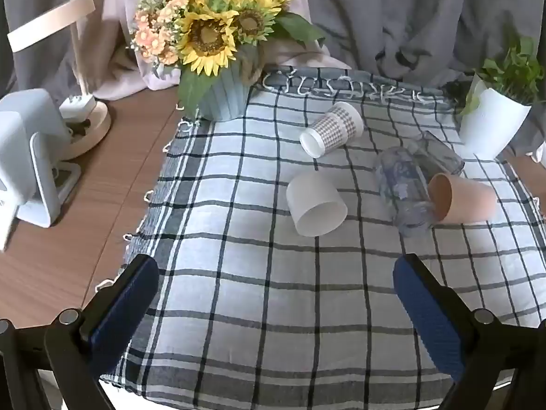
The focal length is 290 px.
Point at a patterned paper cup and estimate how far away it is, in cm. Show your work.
Position in the image: (342, 124)
Endpoints: (322, 115), (340, 146)
Apparent span = √((340 - 322)² + (146 - 115)²) = 36 px
Actual span ≈ 5.7 cm
Distance = focal length · actual span / apparent span = 290 · 5.7 / 36 = 45.9 cm
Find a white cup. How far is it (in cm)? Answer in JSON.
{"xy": [316, 204], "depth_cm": 32.5}
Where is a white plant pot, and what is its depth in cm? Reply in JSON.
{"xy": [489, 126], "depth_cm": 43.9}
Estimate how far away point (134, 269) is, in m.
0.088
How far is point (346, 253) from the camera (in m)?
0.350
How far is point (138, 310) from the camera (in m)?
0.083
